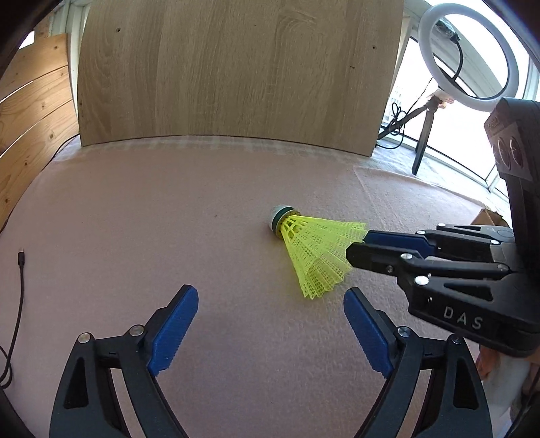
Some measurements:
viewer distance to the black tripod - 14.5 inches
